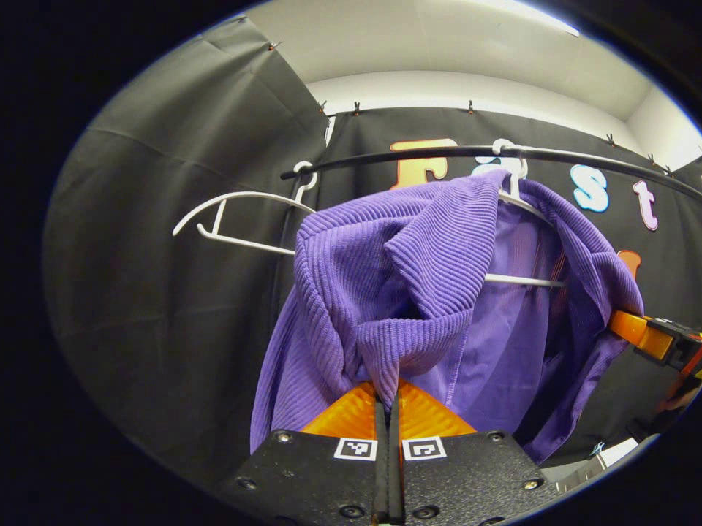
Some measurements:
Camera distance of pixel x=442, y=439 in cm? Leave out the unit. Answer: 5.6
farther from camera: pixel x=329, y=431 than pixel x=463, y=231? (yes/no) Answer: No
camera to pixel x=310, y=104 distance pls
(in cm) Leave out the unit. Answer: 82.1
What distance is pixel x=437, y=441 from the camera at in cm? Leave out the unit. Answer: 5.6
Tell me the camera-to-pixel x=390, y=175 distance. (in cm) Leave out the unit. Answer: 88.1
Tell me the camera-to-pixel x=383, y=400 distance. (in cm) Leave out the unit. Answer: 9.8
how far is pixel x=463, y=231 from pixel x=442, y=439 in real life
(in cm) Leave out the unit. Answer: 12.4
